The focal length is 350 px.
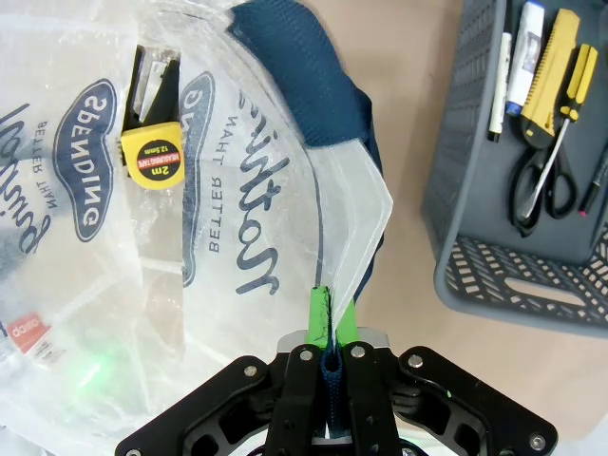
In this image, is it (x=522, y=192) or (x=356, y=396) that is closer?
(x=356, y=396)

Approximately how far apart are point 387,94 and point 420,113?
3.4 cm

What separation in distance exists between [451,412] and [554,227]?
289 mm

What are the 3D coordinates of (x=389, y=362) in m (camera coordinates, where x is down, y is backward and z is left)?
(0.039, -0.103, -0.029)

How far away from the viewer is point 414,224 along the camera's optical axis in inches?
12.11

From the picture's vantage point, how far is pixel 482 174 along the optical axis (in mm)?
279

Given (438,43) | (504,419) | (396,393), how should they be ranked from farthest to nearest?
(438,43), (396,393), (504,419)

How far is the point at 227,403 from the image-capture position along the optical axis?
0.288ft

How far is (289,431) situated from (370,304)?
27.7cm

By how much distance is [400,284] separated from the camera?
326mm

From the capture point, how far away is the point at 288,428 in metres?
0.076

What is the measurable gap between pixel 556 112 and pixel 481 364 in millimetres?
270

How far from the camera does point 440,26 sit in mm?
248

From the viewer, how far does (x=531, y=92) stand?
229 mm

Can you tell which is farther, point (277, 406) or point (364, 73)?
point (364, 73)

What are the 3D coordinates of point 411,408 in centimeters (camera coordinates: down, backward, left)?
(5.2, -9.5, -3.5)

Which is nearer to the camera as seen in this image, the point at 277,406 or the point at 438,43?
the point at 277,406

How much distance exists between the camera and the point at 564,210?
0.259m

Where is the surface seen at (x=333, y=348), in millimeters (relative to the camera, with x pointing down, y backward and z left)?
(37, -114, -12)

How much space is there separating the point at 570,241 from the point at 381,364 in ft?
0.986

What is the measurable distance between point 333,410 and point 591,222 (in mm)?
334

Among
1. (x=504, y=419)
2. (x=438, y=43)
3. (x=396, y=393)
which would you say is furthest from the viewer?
(x=438, y=43)

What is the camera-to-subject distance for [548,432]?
5.9cm
